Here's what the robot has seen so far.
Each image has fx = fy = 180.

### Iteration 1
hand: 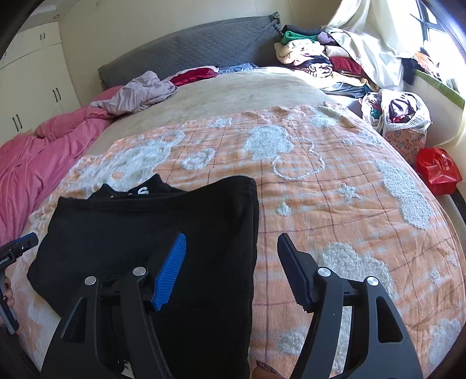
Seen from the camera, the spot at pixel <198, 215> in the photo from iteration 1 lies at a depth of 202 millimeters.
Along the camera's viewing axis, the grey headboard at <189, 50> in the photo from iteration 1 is 1378 millimeters out.

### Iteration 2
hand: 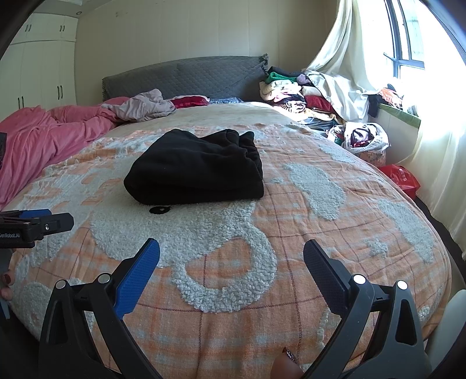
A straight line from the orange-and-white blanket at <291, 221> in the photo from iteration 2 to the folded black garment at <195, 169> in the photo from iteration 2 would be 135 millimeters long.
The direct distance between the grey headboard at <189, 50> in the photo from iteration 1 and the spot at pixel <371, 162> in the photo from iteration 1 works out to 1931 millimeters.
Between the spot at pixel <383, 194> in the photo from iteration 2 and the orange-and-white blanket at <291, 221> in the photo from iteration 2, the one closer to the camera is the orange-and-white blanket at <291, 221> in the photo from iteration 2.
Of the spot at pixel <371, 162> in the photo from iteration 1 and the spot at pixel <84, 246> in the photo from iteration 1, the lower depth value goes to the spot at pixel <84, 246> in the photo from iteration 1.
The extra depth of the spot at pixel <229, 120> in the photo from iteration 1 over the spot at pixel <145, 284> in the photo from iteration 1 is 383 millimeters.
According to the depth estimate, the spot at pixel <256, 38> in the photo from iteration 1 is 1278 millimeters from the camera.
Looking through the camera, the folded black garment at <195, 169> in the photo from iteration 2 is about 223 millimeters away.
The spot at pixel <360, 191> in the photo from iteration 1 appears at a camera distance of 198 millimeters.
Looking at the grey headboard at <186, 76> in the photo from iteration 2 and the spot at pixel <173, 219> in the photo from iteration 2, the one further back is the grey headboard at <186, 76> in the photo from iteration 2.
